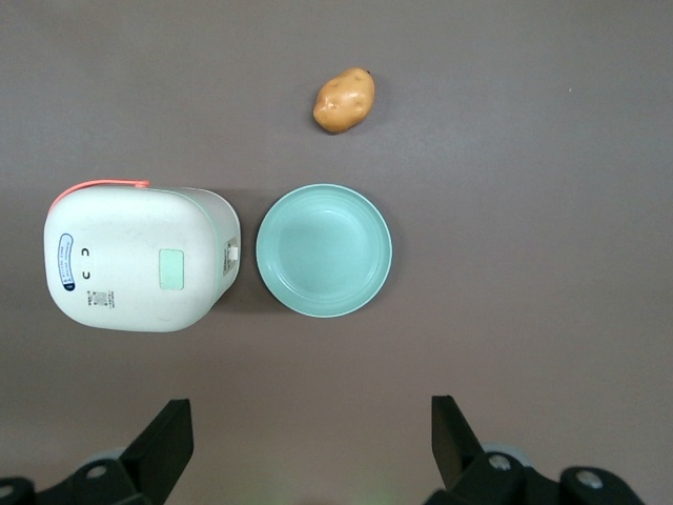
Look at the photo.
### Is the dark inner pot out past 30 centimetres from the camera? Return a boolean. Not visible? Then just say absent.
absent

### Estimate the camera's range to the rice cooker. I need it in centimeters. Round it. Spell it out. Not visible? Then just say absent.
Forty-three centimetres

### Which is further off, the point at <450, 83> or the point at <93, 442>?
The point at <93, 442>

